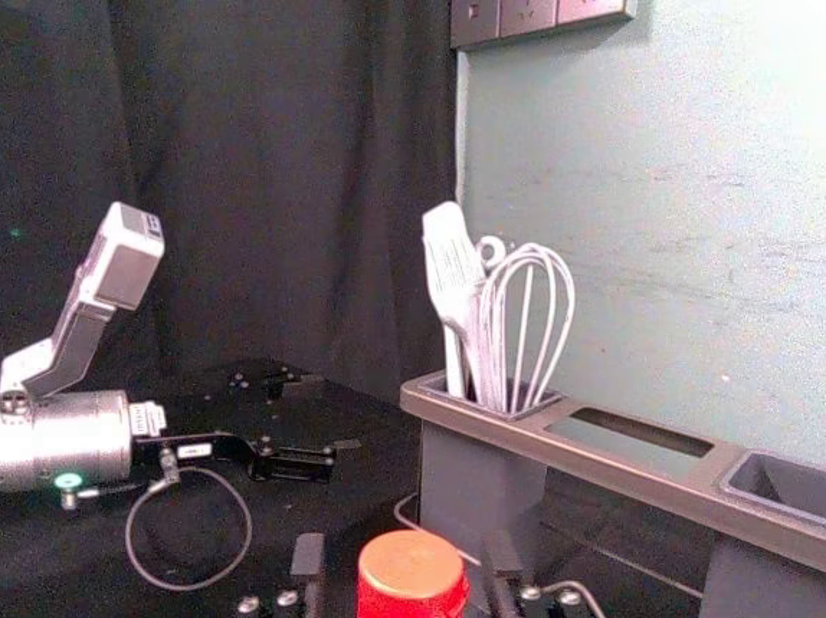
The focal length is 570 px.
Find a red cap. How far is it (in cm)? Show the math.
Position in the image: (412, 602)
Edges: (359, 597), (466, 597)
Size in the image = 466 − 359 = 107 px
Actual size ≈ 2.7 cm
Depth = focal length × actual size ÷ size in the image = 570 × 2.7 ÷ 107 = 14.4 cm
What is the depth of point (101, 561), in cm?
42.0
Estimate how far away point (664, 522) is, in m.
0.473
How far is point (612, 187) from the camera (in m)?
0.763
